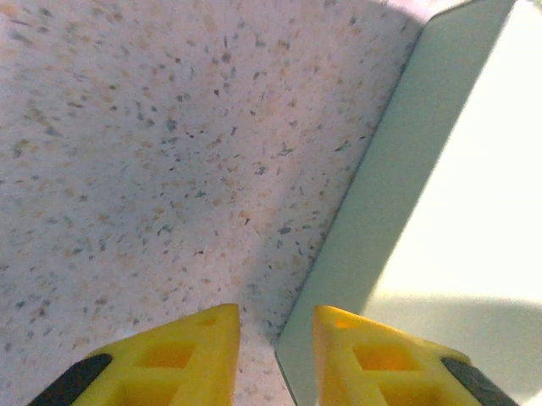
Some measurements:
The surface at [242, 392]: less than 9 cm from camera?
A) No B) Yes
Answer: A
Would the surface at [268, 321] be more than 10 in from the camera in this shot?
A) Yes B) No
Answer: B
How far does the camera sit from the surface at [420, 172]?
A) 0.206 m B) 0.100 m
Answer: B
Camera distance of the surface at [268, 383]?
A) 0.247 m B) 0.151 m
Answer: B
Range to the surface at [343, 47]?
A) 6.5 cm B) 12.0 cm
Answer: B
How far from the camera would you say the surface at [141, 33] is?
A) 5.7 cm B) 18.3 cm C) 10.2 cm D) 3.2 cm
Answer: C
